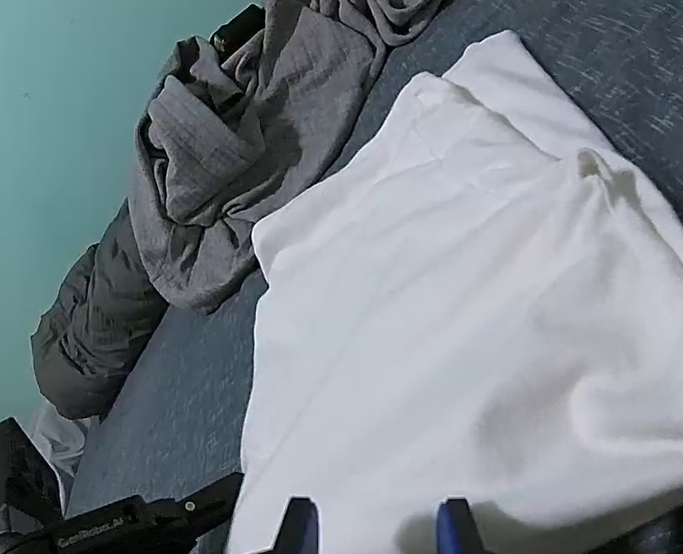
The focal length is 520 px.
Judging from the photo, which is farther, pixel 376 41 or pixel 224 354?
pixel 376 41

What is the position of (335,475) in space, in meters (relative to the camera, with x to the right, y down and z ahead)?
(-0.003, 0.070, 0.173)

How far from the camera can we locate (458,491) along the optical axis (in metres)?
0.126

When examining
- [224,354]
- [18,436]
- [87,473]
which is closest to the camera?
[18,436]

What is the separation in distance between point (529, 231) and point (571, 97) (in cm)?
10.9

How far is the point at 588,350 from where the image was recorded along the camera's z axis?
121 mm

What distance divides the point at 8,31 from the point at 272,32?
87.2 cm

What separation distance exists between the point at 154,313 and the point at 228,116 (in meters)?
0.468

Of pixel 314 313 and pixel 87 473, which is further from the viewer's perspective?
pixel 87 473

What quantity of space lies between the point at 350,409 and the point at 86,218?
4.372ft

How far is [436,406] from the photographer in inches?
5.84

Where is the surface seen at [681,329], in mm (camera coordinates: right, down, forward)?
(79, 9, 101)

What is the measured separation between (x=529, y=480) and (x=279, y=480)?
121mm

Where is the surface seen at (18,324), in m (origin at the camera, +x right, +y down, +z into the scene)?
(-1.095, 0.105, 1.505)

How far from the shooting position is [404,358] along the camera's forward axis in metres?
0.181

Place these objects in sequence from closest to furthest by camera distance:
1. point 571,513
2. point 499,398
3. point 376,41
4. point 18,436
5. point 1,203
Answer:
point 571,513 < point 499,398 < point 18,436 < point 376,41 < point 1,203

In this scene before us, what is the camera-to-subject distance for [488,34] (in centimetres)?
36.1

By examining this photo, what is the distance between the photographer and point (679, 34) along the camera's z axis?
17.9cm

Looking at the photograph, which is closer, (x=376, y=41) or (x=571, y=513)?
(x=571, y=513)

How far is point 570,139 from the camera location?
0.186 m

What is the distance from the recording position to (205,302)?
1.988 feet

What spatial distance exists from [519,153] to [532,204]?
3.7 cm

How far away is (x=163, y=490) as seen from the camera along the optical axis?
46.3cm
